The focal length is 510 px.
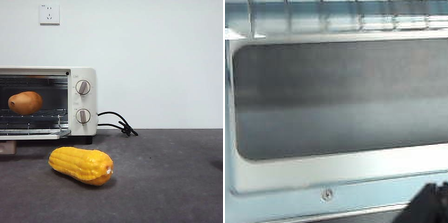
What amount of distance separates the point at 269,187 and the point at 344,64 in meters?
0.133

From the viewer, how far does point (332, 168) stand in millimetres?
345

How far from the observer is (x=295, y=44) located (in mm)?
429

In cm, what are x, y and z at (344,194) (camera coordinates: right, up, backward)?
(0.5, -5.3, -33.7)

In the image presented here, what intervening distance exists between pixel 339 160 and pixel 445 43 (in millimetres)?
162

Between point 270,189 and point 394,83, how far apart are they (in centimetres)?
14.3

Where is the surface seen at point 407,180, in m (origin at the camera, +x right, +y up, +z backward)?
(0.047, -0.047, -0.345)

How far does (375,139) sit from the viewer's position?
40.5cm

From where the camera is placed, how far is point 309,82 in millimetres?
418

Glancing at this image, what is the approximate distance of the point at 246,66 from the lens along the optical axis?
418 millimetres

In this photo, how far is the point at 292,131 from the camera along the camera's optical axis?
40.1 centimetres

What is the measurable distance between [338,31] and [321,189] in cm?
12.3

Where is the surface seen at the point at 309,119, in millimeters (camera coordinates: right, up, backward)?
(-20, -6, -406)

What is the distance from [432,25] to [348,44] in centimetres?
7.5

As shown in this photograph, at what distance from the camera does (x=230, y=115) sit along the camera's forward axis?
0.353 metres

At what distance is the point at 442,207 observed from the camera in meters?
0.111

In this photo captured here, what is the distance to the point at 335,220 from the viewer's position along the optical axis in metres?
0.380
